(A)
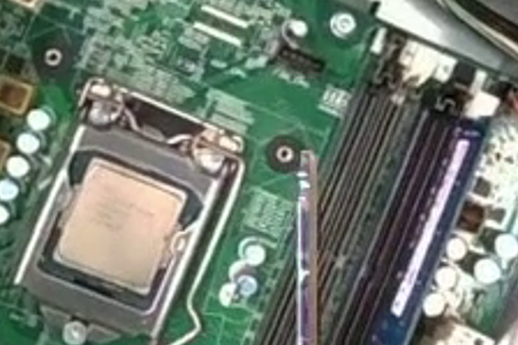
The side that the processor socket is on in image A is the left.
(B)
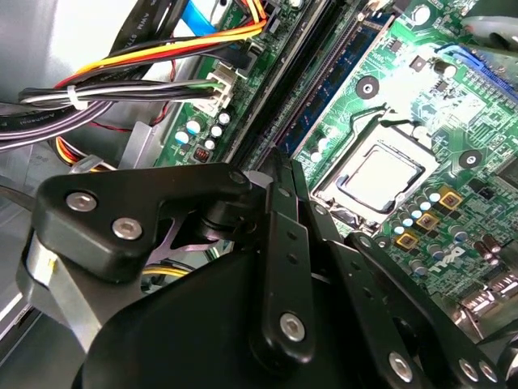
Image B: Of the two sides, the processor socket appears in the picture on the right.
